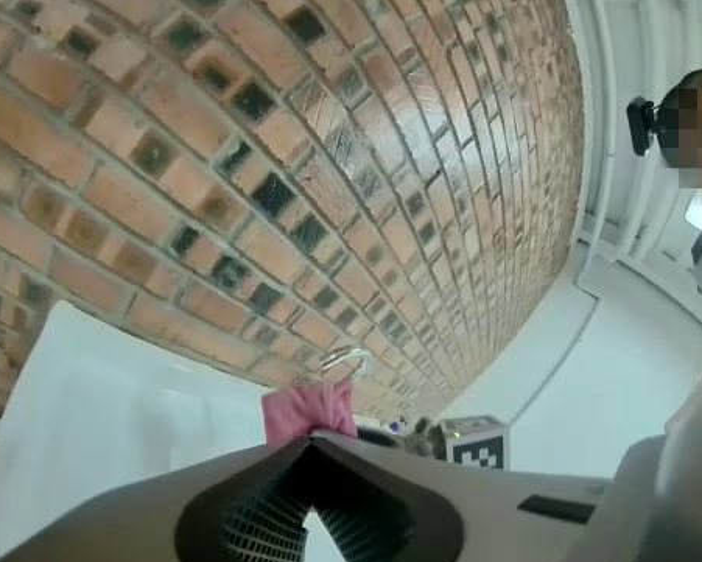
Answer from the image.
Seen from the camera, pixel column 498, row 382 lies at a depth of 1446 mm.
Pixel column 475, row 355 has a depth from the camera of 1170 mm.
The distance separating pixel column 340, row 450 and pixel column 374, row 235 is roughly 380 mm.
When pixel column 340, row 450 and pixel column 506, row 203 are compared by distance to the camera, the closer is pixel column 340, row 450.
Judging by eye, pixel column 389, row 182 is 393 mm from the camera.
Measured from the camera, pixel column 374, row 235 is 426 mm away.
Judging by eye, pixel column 380, row 218 is 416 mm from the camera.
